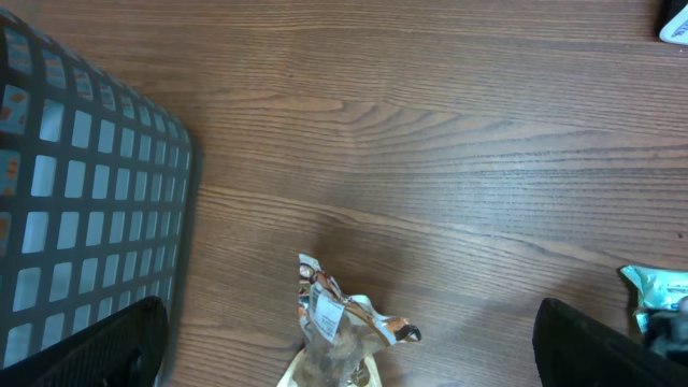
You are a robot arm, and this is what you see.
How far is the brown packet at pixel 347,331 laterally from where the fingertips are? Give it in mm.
Something like 2 mm right.
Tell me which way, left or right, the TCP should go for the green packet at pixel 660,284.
The green packet at pixel 660,284? right.
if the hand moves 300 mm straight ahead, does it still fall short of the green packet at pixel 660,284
Nope.
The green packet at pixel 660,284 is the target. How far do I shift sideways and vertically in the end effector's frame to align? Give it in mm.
You'd move 303 mm right and 151 mm down.
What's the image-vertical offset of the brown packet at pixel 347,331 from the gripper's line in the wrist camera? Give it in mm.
About 171 mm down.
